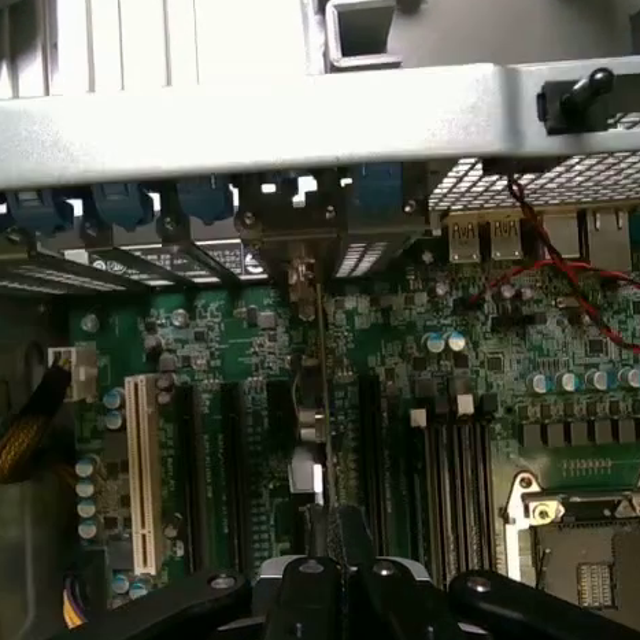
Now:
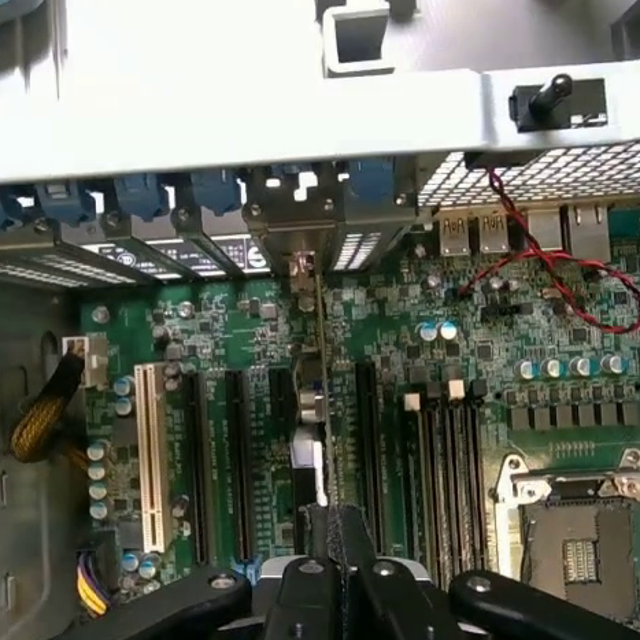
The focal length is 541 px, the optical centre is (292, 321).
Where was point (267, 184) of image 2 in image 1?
[262, 189]
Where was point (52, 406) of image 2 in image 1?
[33, 425]
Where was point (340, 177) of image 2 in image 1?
[342, 182]
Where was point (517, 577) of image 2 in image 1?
hidden
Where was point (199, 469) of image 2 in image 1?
[193, 486]
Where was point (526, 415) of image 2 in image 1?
[539, 432]
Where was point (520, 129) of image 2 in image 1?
[549, 131]
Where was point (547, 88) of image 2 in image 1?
[583, 84]
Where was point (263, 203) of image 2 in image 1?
[258, 211]
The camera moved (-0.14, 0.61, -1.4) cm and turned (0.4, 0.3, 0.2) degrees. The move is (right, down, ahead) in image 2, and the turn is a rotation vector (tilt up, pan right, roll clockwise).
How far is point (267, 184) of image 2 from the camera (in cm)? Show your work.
Match in image 1: (262, 189)
Lens distortion: small
With the camera's turn undone = (262, 189) rotated by (-0.4, -0.3, -0.2) degrees = (259, 193)
Shift in y = 193 - 184 = 9 px, too small to triangulate
Depth by eye ~ 15.3 cm
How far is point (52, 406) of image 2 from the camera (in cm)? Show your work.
Match in image 1: (33, 425)
Lens distortion: small
With the camera's turn undone = (33, 425) rotated by (-0.4, -0.3, -0.2) degrees = (30, 430)
Shift in y = 430 - 406 = 24 px
Pixels from centre = 430 - 321 = 109 px
Depth = (focal length * move down - pixels from centre * move ahead) / shift = (541 * 0.61 - 109 * (-1.4)) / 24 = (330.01 - (-152.6)) / 24 = 482.61 / 24 = 20.1 cm
